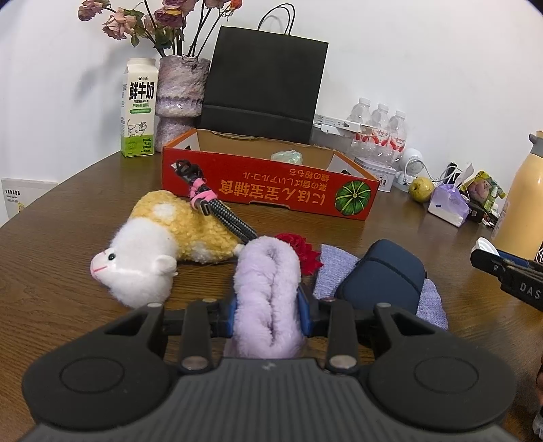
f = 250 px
- How far is the lilac knitted cloth located at (431, 303) from me, looking through this camera in cm? Leave out the unit.
= 21.1
- How far is the rolled lilac fluffy cloth located at (268, 289) from me, looking through this camera in cm? Leave out the unit.
= 12.8
- How far is the point at (193, 52) from me, looking through this camera in cm? Leave out the unit.
= 44.7
- How far is the sheep plush located at (160, 252) from me, looking through this camera in cm? Leave out the unit.
= 16.6
- How far is the milk carton located at (138, 112) from me, looking through this camera in cm? Leave out the unit.
= 46.4
- How far is the dark blue case located at (384, 274) from me, looking through this camera in cm? Leave out the unit.
= 19.9
- I'm trying to tell which is farther from the camera, the black paper bag located at (264, 88) or the point at (163, 288).
= black paper bag located at (264, 88)
- What distance is there between the sheep plush located at (160, 252) and the rolled lilac fluffy cloth located at (268, 289) in cm? Leave out the unit.
= 8.6
